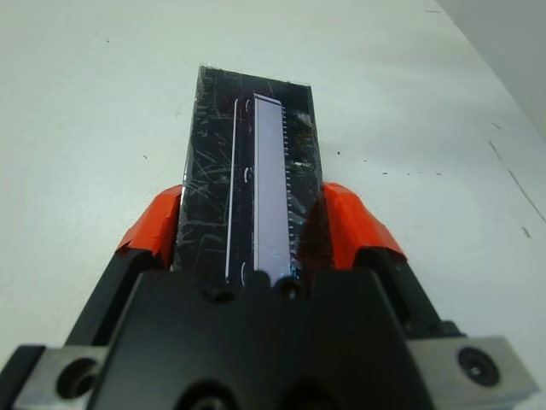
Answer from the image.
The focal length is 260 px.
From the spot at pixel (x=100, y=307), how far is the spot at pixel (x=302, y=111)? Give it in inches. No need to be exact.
Approximately 5 in.
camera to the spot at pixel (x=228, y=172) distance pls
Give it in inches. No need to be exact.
Approximately 4 in.
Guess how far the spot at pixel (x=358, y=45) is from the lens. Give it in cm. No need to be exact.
Approximately 27 cm.
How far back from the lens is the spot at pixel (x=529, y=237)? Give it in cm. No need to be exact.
Approximately 17 cm.
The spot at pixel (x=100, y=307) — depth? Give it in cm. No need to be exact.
Approximately 7 cm.
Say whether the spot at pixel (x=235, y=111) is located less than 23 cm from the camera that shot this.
Yes.
